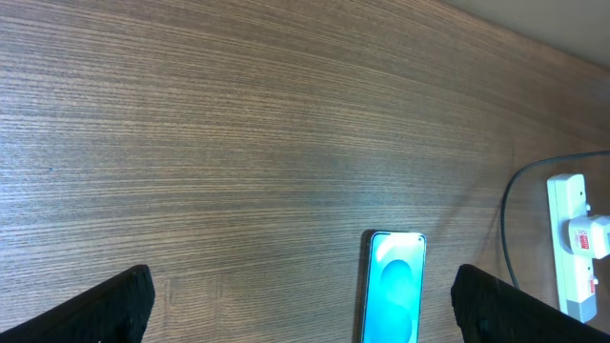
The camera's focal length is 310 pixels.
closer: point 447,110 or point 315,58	point 315,58
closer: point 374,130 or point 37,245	point 37,245
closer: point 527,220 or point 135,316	point 135,316
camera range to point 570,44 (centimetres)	45
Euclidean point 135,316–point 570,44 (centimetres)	62
